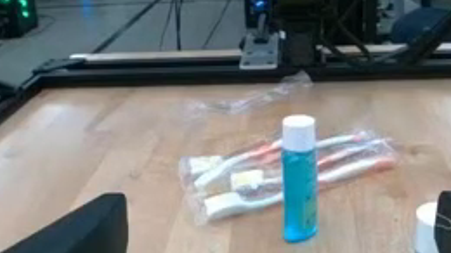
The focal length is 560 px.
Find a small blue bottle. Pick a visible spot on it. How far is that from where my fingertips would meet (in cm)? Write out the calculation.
Where the fingertips would meet: at (278, 211), depth ≈ 11.0 cm
Small blue bottle: at (300, 170), depth ≈ 38.7 cm
Forward = object depth − fingertip depth = 38.7 − 11.0 = 27.7 cm
Right of the fingertips ≈ 4.1 cm
Down from the fingertips ≈ 2.0 cm
Straight-line distance = √(forward² + right² + down²) = √(27.7² + 4.1² + 2.0²) = 28.1 cm
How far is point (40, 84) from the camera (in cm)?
77.8
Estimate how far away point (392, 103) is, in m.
0.656
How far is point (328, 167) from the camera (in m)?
0.512
